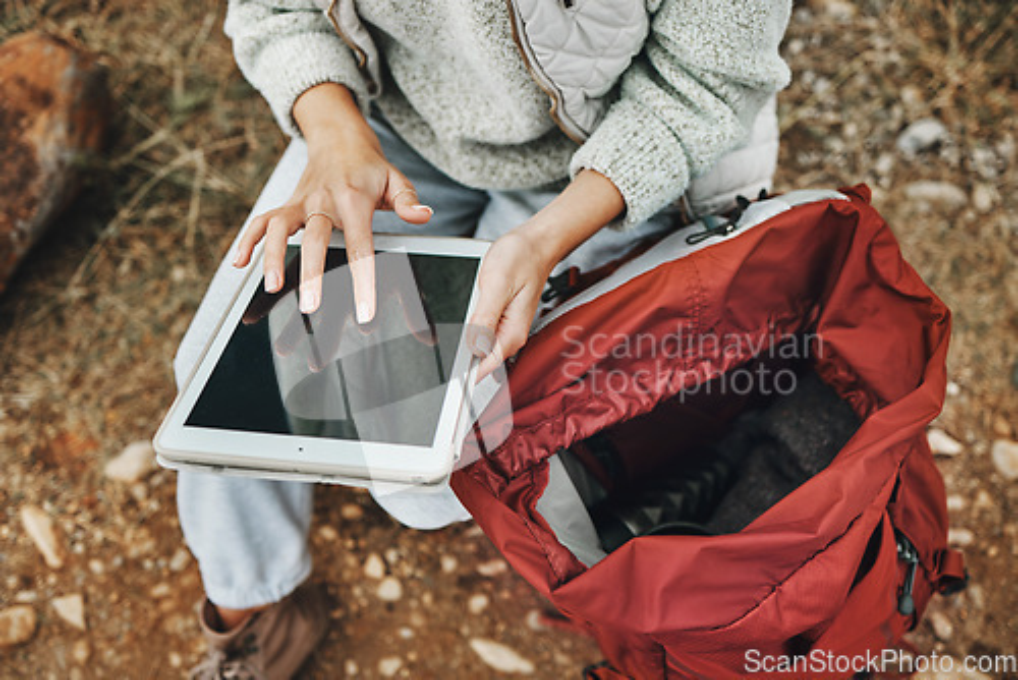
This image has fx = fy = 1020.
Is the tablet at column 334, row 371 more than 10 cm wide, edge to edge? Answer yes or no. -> yes
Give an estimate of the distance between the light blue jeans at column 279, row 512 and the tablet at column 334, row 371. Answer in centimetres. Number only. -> 23.7
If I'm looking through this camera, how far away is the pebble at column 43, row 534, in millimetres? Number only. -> 953
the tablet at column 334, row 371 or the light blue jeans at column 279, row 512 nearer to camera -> tablet
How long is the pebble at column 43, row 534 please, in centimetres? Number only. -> 6.5
